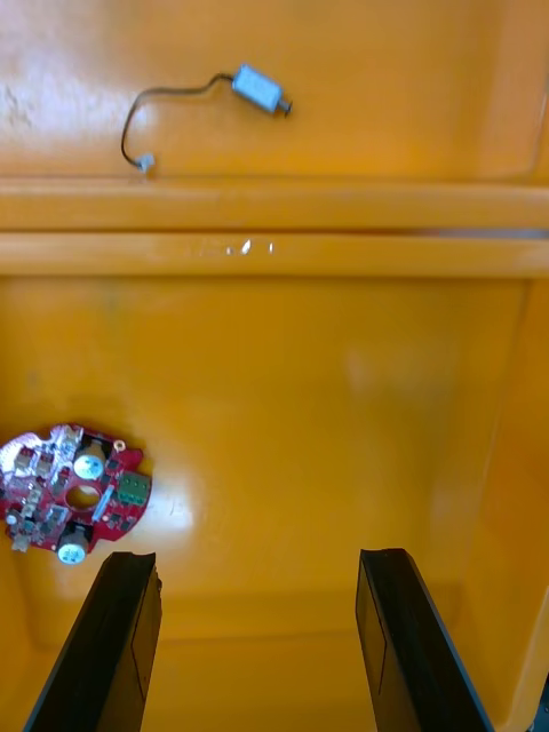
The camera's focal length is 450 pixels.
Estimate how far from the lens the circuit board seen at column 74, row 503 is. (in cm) 26.5 centimeters
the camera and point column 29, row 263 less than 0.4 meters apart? yes
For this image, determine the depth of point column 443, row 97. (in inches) 8.2 inches
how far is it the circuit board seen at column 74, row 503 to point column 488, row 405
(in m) 0.254 meters
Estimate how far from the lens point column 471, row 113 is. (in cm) 21.2 centimeters
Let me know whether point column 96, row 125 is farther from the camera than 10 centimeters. yes
